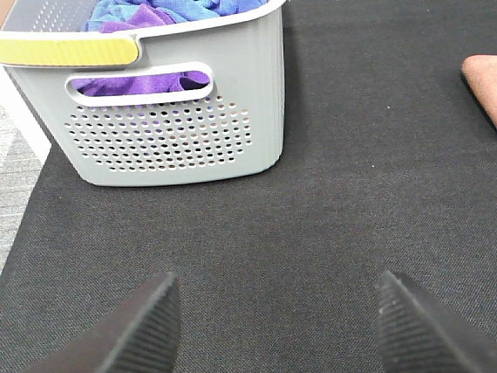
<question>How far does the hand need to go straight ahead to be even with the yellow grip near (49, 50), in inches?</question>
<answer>~9.7 in</answer>
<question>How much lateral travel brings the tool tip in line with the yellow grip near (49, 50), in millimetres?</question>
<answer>170 mm left</answer>
